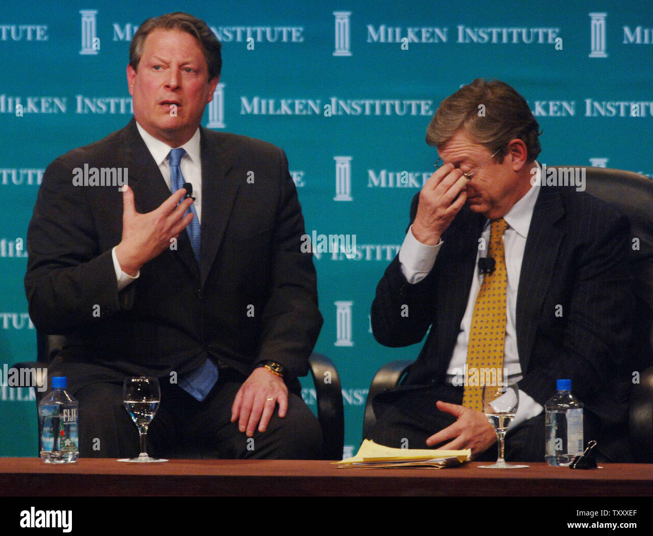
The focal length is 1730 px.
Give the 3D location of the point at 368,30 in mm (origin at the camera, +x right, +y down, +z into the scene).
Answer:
(184, -1048, 7649)

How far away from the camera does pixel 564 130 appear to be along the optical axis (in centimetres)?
768

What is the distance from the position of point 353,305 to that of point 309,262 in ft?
7.16

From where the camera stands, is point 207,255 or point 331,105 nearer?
point 207,255

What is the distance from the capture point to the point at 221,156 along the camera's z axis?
5692 millimetres

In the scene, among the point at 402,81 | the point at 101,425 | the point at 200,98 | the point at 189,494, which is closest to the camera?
the point at 189,494

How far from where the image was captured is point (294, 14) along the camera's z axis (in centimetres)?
769

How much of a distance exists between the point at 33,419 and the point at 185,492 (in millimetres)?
4343

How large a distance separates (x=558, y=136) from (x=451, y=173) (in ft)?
8.00

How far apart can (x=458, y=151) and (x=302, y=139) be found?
234cm

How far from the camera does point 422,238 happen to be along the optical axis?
5285mm

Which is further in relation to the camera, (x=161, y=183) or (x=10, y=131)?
(x=10, y=131)

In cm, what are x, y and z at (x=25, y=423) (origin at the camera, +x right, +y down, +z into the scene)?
(-134, 69, 770)

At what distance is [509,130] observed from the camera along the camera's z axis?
549 cm

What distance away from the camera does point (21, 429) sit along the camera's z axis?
7697mm

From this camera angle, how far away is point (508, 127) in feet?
18.0

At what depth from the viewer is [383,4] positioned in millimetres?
7633

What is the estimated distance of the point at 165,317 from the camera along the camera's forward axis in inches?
206

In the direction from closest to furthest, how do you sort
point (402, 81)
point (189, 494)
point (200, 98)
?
point (189, 494) → point (200, 98) → point (402, 81)

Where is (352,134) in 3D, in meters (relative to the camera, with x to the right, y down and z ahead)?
(0.11, -0.59, 7.73)

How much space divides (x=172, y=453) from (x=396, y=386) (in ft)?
2.47

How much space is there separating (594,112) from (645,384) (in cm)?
328

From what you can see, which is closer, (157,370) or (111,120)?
(157,370)
